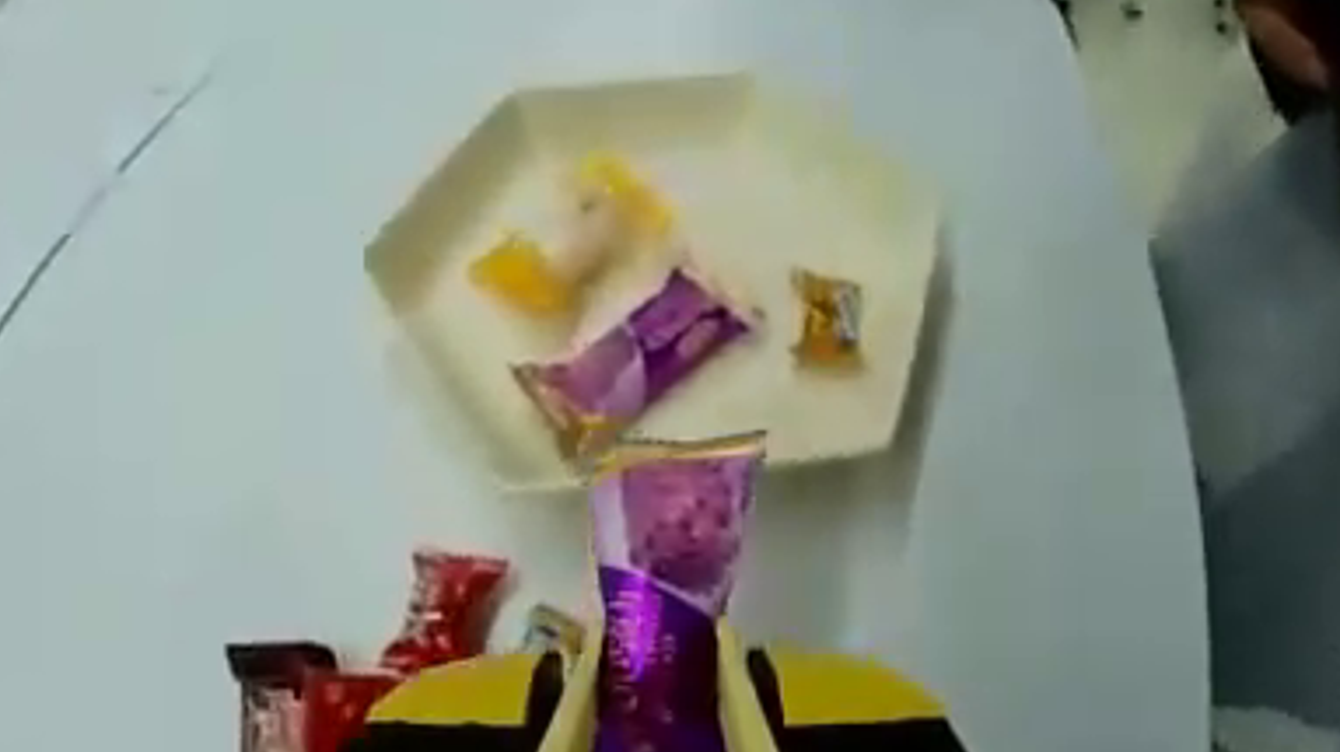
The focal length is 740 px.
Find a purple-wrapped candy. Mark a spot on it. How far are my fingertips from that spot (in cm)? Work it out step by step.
Where the fingertips would meet: at (630, 621), depth ≈ 12.4 cm
Purple-wrapped candy: at (593, 396), depth ≈ 24.1 cm
Ahead = object depth - fingertip depth = 24.1 - 12.4 = 11.7 cm
Right of the fingertips ≈ -1.4 cm
Down from the fingertips ≈ -3.1 cm
Total distance = √(ahead² + right² + down²) = √(11.7² + (-1.4)² + (-3.1)²) = 12.2 cm
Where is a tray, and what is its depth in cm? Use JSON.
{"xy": [764, 169], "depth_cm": 32.8}
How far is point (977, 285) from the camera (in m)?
0.294
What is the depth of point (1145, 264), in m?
0.302
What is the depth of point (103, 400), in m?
0.263
